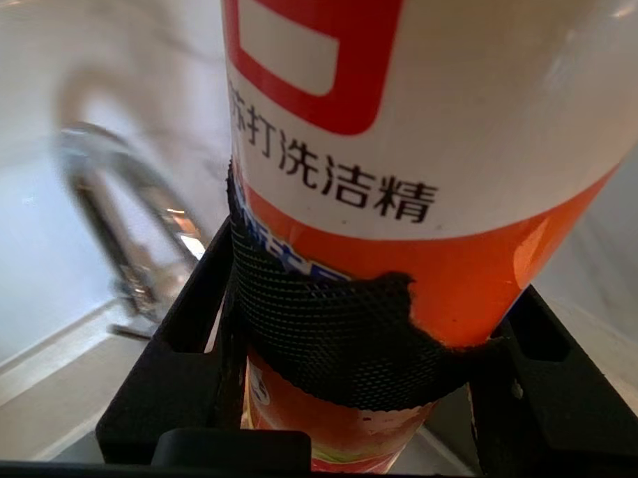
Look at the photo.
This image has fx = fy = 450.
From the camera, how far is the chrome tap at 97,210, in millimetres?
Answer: About 395 mm from the camera.
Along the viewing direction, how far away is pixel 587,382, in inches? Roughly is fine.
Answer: It's about 3 in away.
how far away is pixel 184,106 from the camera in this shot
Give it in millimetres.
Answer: It's roughly 476 mm from the lens.
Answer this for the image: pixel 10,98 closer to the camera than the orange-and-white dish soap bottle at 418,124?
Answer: no
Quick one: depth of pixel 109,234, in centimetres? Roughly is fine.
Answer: Approximately 42 cm.
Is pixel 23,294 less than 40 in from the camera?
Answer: yes
